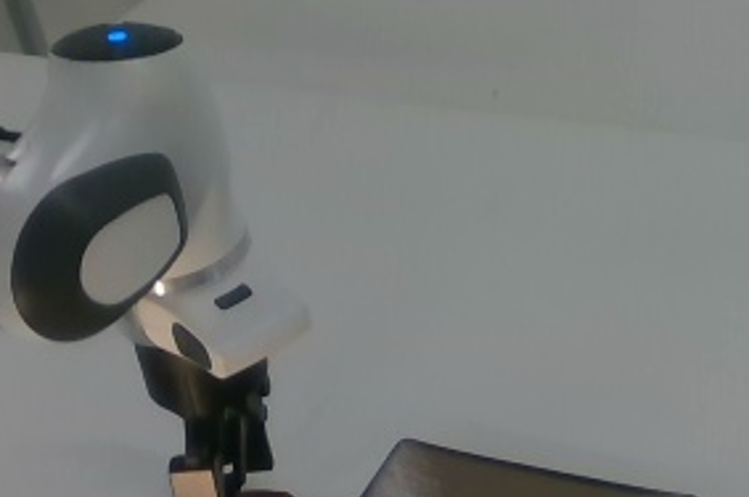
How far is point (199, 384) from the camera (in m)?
0.932
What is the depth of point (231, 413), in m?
0.977
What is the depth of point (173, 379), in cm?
93.1
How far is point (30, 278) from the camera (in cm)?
78.3
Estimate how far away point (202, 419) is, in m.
0.944
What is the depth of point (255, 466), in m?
1.068
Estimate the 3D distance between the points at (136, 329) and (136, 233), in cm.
11.1
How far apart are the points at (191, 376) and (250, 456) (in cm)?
15.2
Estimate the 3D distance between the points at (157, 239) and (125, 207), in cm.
3.2
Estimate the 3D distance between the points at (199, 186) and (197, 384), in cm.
13.0
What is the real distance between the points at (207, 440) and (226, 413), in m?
0.025
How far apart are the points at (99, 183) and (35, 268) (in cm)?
5.3
